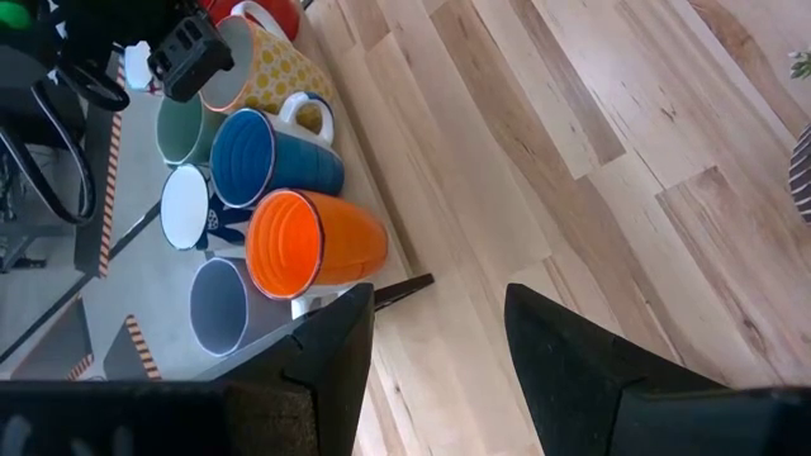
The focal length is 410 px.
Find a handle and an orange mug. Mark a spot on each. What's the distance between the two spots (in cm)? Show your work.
Handle: at (302, 99), depth ≈ 34.9 cm
Orange mug: at (317, 242), depth ≈ 29.8 cm
Offset in the image plane ≈ 12.3 cm
Depth offset = 34.9 - 29.8 = 5.1 cm
Total distance = sqrt(offset in the image plane^2 + depth offset^2) = sqrt(12.3^2 + 5.1^2) = 13.3 cm
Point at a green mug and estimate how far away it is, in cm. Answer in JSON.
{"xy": [190, 122], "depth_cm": 42.9}
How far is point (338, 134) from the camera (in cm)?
42.6
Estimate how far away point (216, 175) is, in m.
0.363
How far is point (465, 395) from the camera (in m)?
0.384
